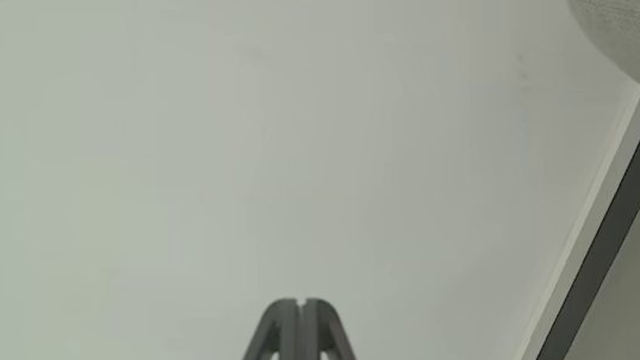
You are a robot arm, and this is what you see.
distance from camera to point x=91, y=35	23 inches
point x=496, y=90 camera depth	26 inches
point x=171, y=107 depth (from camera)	25 inches
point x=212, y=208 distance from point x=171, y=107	5 inches
